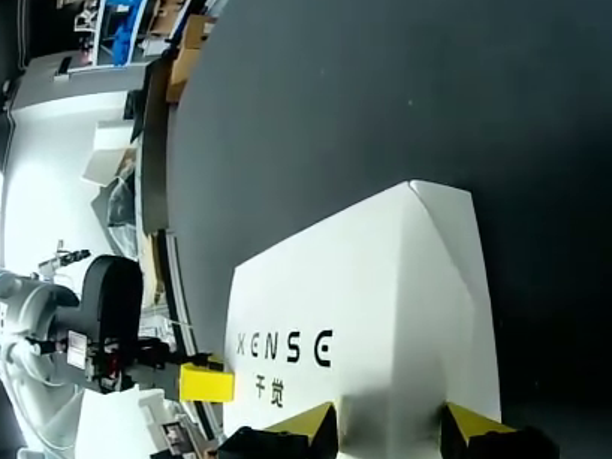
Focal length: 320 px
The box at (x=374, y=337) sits 4in from the camera.
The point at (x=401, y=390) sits 4in from the camera.
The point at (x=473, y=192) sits 5in from the camera.
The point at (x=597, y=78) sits 3in from the camera.
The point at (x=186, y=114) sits 26in from the camera.
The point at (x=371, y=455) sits 4in from the camera.
